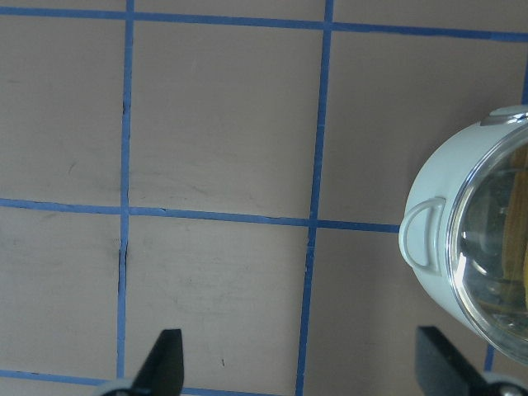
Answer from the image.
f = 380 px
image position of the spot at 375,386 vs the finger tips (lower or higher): lower
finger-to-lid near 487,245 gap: 37.3 cm
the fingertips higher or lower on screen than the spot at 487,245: lower
